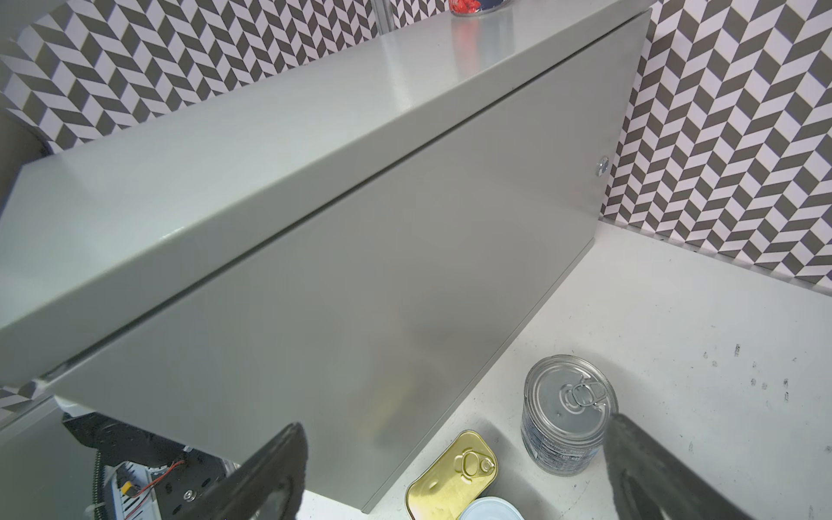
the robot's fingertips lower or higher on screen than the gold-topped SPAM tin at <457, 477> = higher
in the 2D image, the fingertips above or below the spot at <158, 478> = above
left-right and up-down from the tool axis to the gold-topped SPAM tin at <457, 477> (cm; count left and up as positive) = -1, -23
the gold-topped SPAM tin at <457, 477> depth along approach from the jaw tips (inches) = 5
